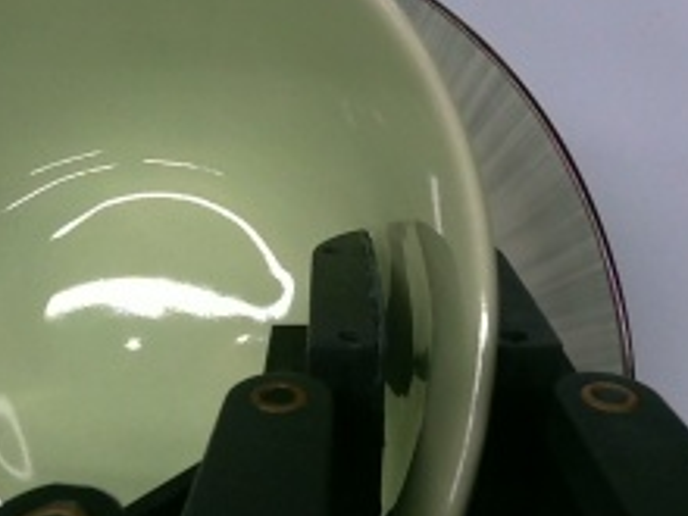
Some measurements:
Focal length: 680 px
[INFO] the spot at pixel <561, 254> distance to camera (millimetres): 108
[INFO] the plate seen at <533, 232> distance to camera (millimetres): 113
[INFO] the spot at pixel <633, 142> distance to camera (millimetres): 139
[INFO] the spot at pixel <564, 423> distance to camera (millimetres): 66
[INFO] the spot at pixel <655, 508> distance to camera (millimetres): 53
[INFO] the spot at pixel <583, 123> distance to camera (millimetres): 141
